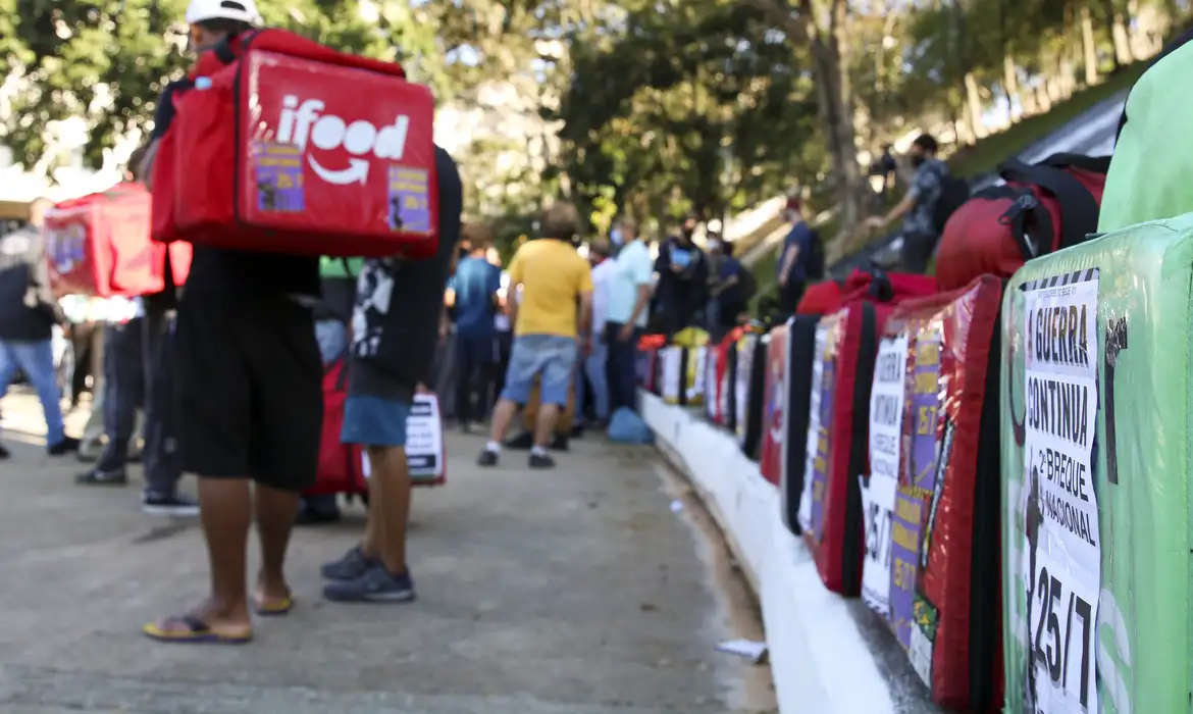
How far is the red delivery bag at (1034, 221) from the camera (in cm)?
260.7
